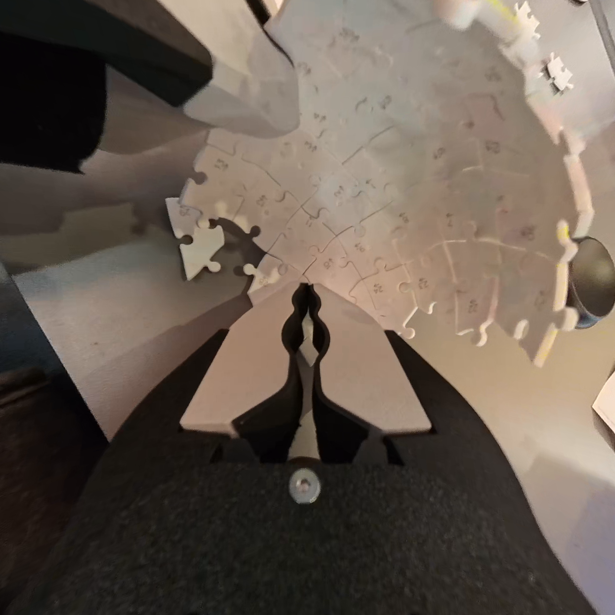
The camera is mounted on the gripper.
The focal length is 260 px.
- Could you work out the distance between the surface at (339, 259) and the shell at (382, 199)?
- 0.036 m
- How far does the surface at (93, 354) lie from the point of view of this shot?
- 0.112 m
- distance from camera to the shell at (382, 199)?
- 0.111 m
